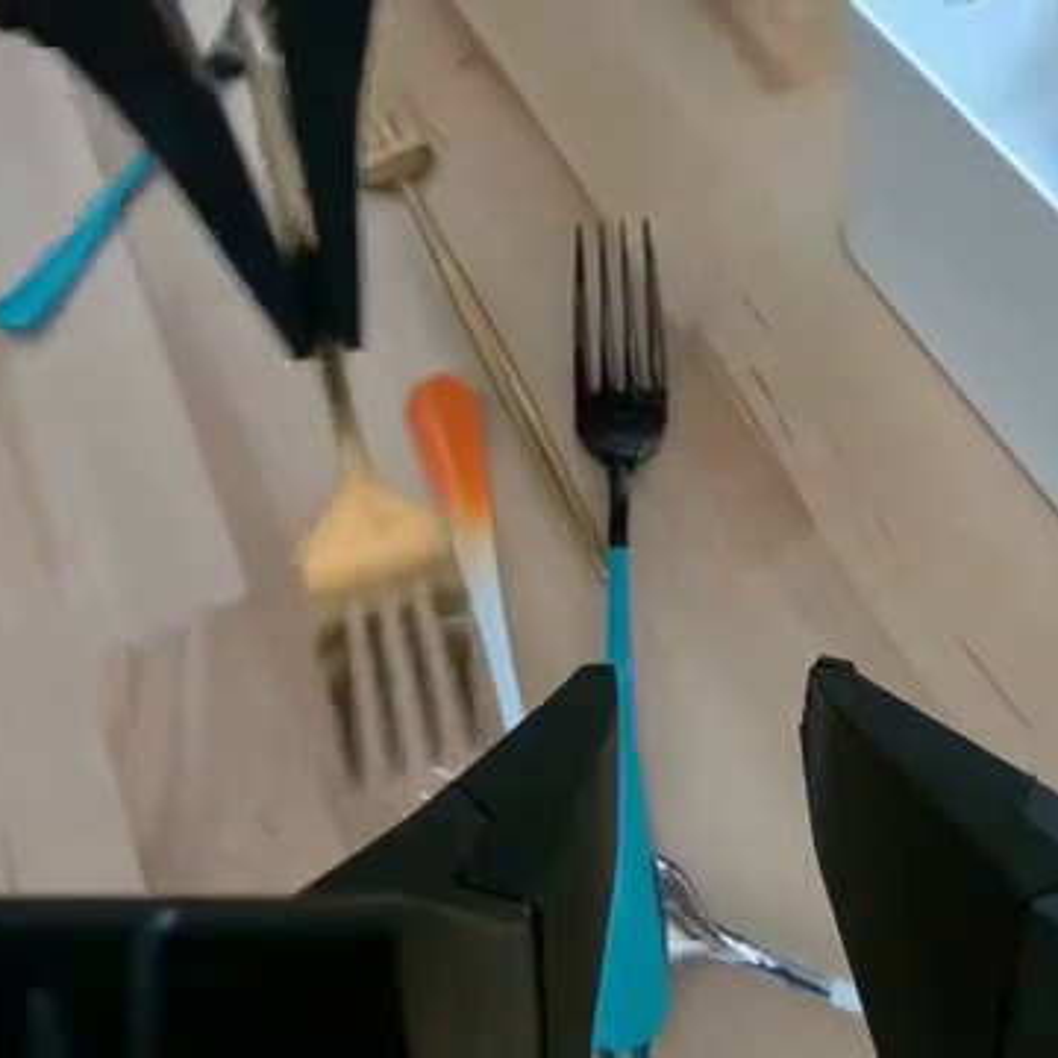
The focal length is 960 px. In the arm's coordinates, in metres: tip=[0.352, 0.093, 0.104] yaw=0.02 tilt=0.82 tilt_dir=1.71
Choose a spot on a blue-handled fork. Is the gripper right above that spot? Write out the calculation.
Blue-handled fork: pixel (615, 442)
Spot straight below the gripper: (739, 842)
Gap right in the image ~ -0.029 m
Gap up in the image ~ 0.105 m
Image right, in the arm's axes = (cos(yaw), sin(yaw)) = (cos(0.02), sin(0.02)) = (1.000, 0.020)
Image up, in the arm's axes = (-sin(yaw), cos(yaw)) = (-0.020, 1.000)
Move = gap right * image right + gap up * image up = -0.029 * (1.000, 0.020) + 0.105 * (-0.020, 1.000) = (-0.031, 0.104) m
Target = tip + move = (0.352, 0.093) + (-0.031, 0.104) = (0.321, 0.197) m
Distance to move = sqrt((-0.031)**2 + 0.104**2) = 0.109 m
Lined up (within 0.02 m)? 0.109 >= 0.02, so no
